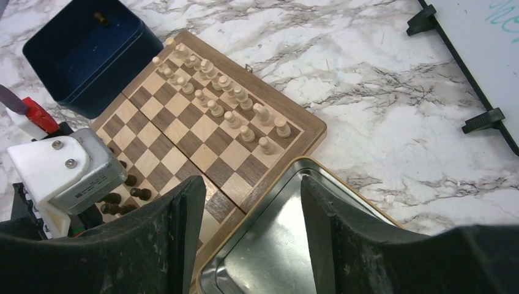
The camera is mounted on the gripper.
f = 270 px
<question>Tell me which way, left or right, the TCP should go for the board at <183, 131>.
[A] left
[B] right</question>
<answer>A</answer>
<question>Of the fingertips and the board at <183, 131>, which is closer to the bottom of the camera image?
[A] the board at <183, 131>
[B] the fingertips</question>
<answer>B</answer>
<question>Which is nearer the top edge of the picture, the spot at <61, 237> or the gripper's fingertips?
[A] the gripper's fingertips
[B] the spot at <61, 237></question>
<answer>A</answer>
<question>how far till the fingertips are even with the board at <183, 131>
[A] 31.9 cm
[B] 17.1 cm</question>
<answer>B</answer>
